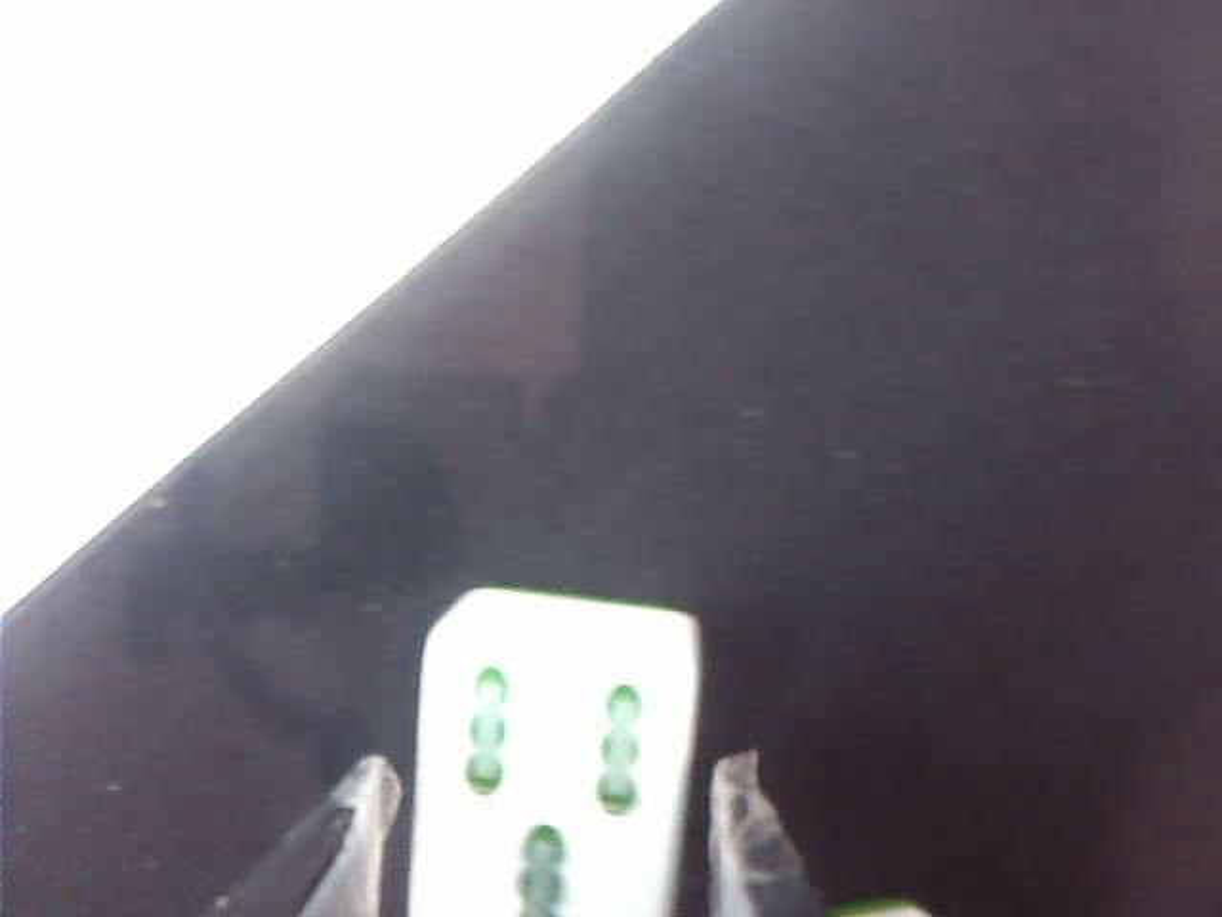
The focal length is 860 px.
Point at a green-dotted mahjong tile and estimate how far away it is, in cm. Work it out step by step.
Position in the image: (558, 734)
Endpoints: (419, 750), (688, 765)
Span in the image = sqrt((688 - 419)^2 + (765 - 750)^2) = 269 px
Physical span ≈ 3.4 cm
Distance from the camera = focal length * physical span / span in the image = 860 * 3.4 / 269 = 10.9 cm
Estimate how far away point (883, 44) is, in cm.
11.5
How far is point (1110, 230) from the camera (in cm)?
11.4
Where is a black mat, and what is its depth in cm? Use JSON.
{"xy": [860, 383], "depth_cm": 12.0}
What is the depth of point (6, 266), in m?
0.133
